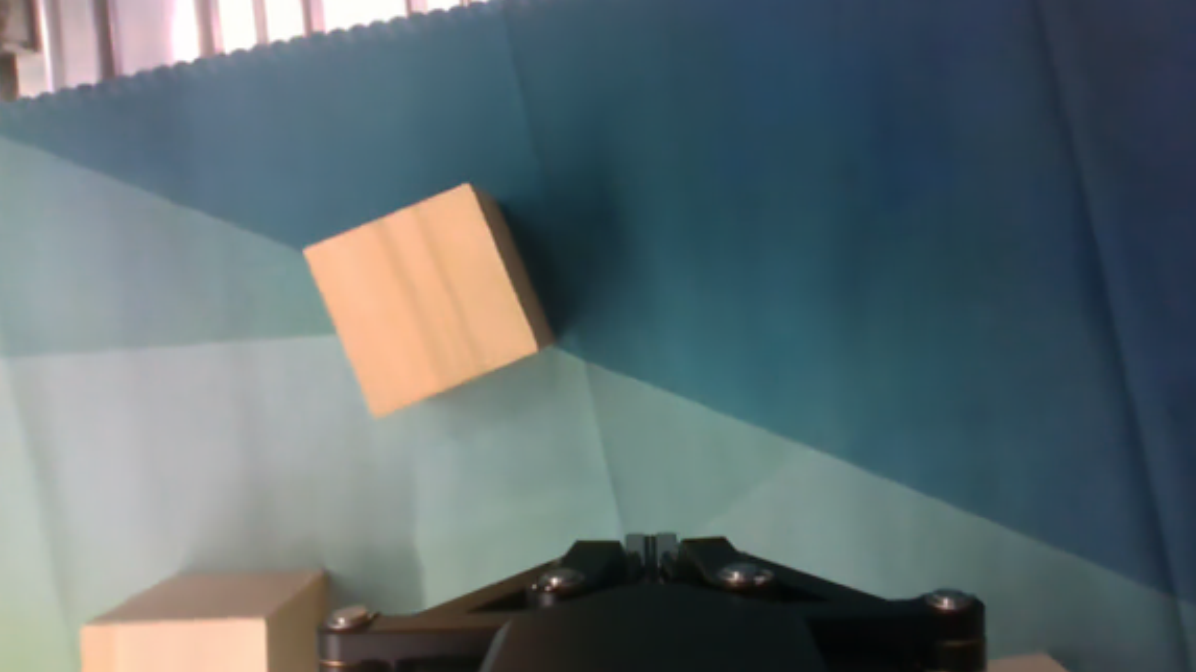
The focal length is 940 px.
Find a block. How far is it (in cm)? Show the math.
Location: (422, 280)
Edges: (394, 213), (464, 381)
Size in the image = sqrt((464 - 394)**2 + (381 - 213)**2) = 182 px
Actual size ~ 5.9 cm
Depth = focal length * actual size / size in the image = 940 * 5.9 / 182 = 30.5 cm
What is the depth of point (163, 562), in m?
0.36
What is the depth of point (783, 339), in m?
0.37
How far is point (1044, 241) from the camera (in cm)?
37.3
